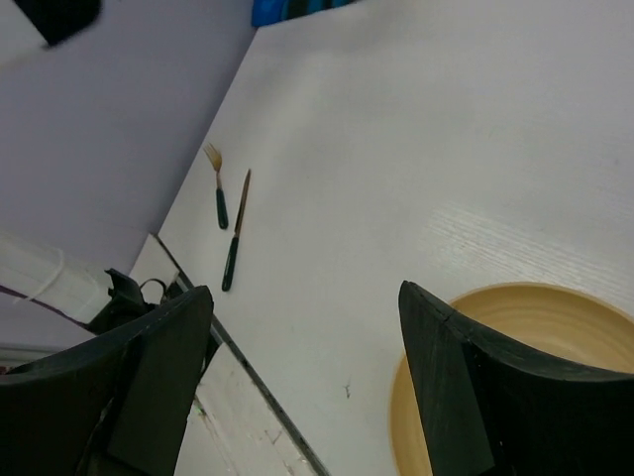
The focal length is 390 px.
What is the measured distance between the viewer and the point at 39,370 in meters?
0.070

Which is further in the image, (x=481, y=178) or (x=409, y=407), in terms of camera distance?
(x=481, y=178)

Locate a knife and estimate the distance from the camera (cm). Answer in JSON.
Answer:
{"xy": [235, 239], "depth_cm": 57.9}

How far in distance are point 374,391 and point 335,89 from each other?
1.230 ft

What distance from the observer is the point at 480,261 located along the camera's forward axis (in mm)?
319

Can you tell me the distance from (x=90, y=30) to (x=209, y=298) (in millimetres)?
687

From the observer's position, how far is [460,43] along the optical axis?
391 mm

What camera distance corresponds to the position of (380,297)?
37.9 cm

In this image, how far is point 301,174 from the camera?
0.519 meters

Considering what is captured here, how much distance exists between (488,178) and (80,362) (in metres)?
0.331

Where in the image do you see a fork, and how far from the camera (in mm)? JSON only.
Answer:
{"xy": [216, 189], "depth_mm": 675}

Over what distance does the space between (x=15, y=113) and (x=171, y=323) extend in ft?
2.353

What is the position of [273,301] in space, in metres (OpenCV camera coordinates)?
(-0.056, 0.076, 0.488)

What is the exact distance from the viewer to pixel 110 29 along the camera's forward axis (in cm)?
64.1

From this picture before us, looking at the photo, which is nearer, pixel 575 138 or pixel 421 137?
pixel 575 138

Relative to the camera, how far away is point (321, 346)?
16.26 inches

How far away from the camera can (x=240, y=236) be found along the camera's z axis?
581 mm

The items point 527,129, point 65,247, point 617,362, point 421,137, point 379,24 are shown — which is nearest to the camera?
point 617,362

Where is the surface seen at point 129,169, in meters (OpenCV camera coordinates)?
(-0.364, -0.138, 0.747)
